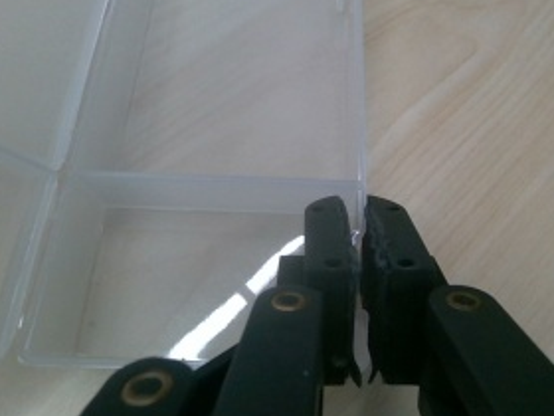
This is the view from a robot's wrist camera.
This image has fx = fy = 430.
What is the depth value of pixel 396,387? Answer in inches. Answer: 3.9
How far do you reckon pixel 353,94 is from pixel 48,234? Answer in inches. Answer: 3.7
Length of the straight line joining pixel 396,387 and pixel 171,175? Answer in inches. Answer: 3.2
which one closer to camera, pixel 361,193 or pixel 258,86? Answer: pixel 361,193
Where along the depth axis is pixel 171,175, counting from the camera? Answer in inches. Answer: 4.8
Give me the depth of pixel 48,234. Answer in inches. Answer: 4.0
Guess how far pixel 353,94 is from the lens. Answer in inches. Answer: 5.3
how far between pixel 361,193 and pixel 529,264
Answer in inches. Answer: 2.3
